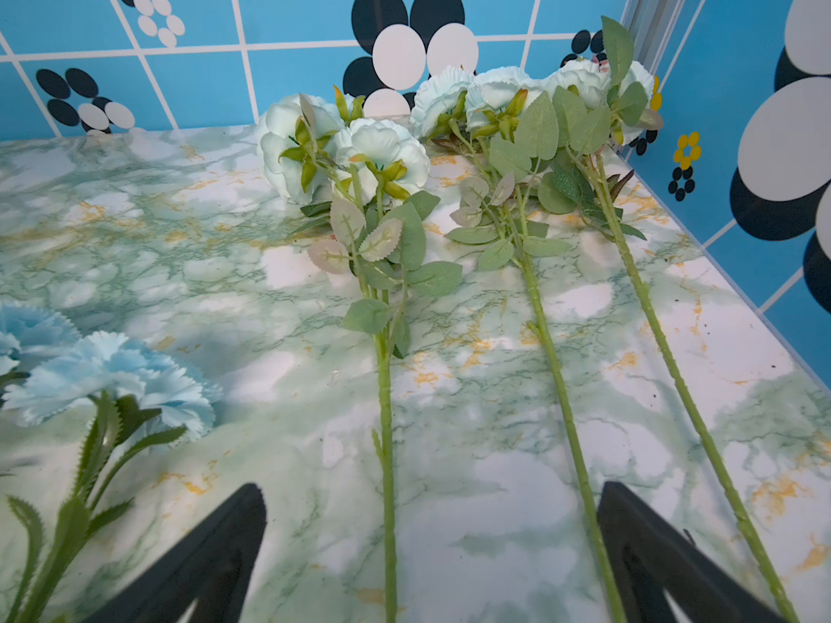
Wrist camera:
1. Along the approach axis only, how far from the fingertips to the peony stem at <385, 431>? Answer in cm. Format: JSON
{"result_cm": 6.3}
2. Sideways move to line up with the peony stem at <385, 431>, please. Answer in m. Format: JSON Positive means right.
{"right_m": -0.019}
